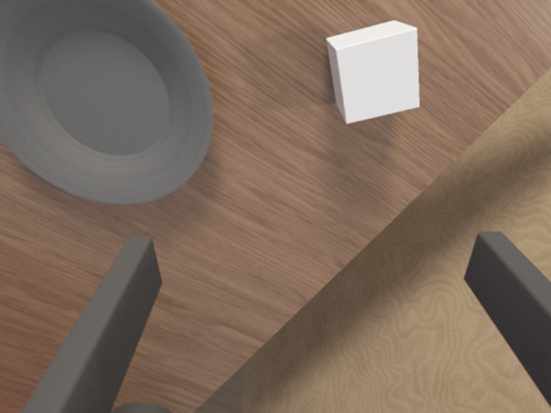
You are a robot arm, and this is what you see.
How far do you reckon the plate at (102, 97) is from the block at (374, 70)? In meters, please. A rough figure will do. Leave out the unit.
Answer: 0.19
Find the real distance, not the image one, between the surface at (477, 341) and the surface at (182, 292). In meters, please. A rough figure will do. Leave out the unit.
Answer: 0.32
Find which of the plate at (102, 97) and the block at (374, 70) lies farther from the camera.
Answer: plate
How far is the surface at (220, 377) from me, looking through this camera? In meters, please. A rough figure will do. Leave out the unit.
Answer: 0.44
farther from camera: the surface at (213, 199) than the surface at (477, 341)?
Answer: no
The surface at (393, 289) or the surface at (409, 369), farther from camera?
Answer: surface at (393, 289)
What depth would a depth sensor at the camera report for the surface at (182, 292)? In meters, please. A rough figure will do. Leave out the unit.
Answer: 0.36
